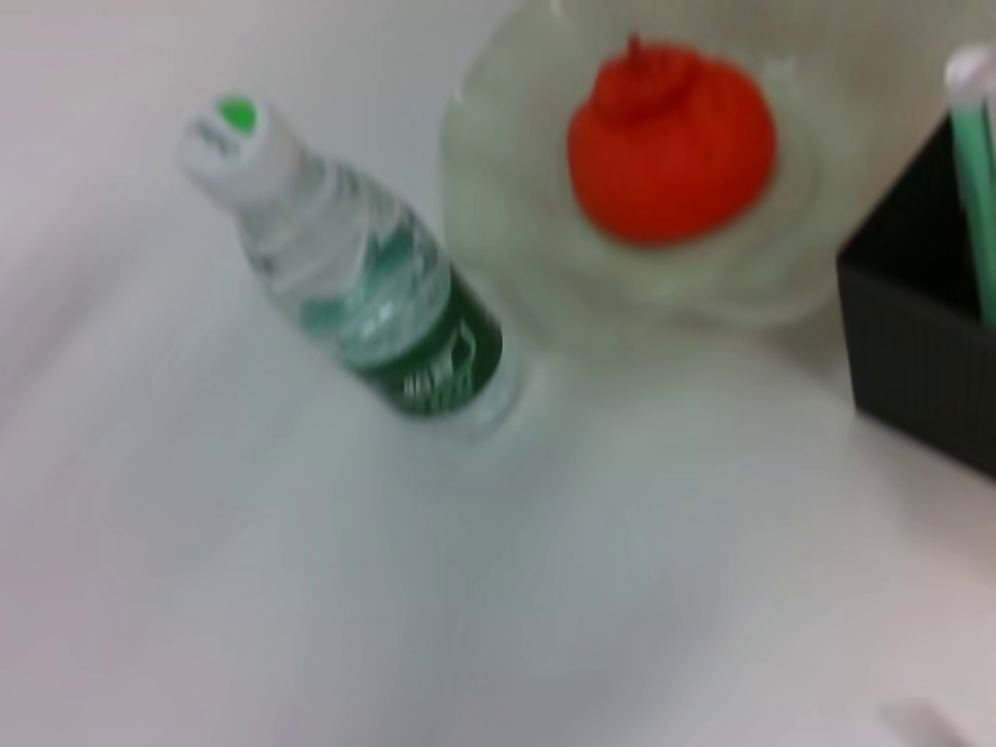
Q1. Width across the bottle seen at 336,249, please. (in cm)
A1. 6 cm.

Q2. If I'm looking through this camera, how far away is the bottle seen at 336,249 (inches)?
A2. 12 in.

